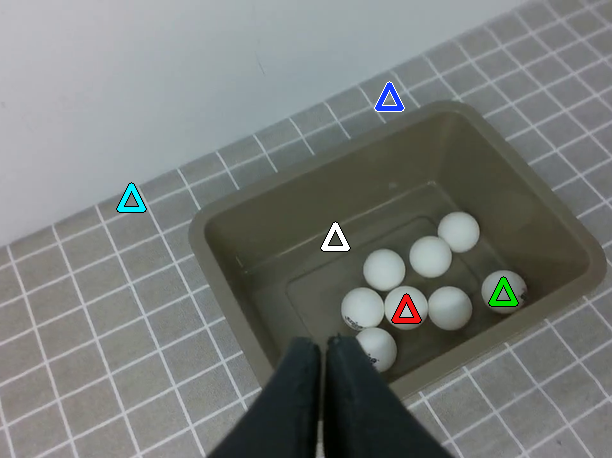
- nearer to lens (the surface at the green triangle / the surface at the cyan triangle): the surface at the green triangle
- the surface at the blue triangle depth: 68 cm
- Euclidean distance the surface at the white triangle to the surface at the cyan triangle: 22 cm
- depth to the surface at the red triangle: 51 cm
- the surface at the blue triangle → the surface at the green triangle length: 27 cm
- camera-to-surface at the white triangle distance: 59 cm
